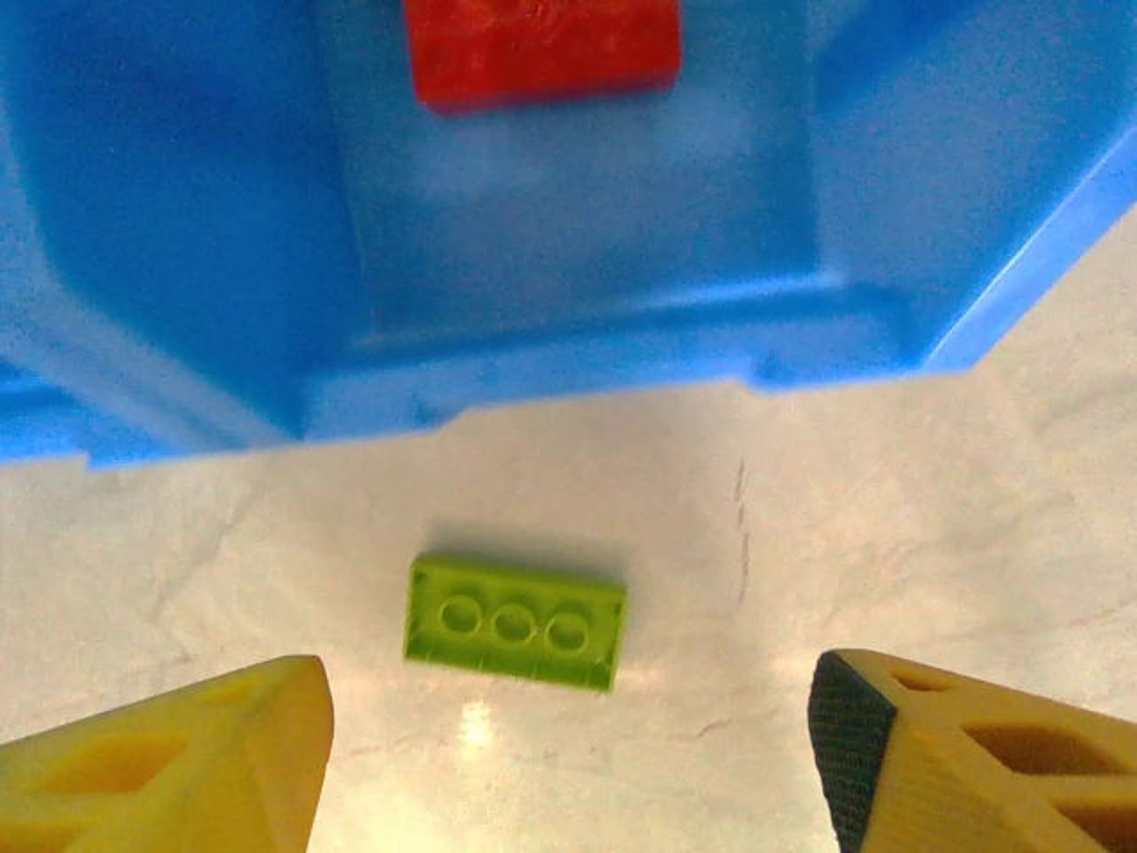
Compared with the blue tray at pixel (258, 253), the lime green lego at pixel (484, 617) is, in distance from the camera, farther.
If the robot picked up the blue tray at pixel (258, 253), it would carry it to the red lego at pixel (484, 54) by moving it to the right in the frame.
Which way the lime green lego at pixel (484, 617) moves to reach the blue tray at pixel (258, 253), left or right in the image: left.
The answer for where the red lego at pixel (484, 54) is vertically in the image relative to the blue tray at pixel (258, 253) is up.
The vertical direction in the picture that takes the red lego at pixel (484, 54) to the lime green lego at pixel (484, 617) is down.
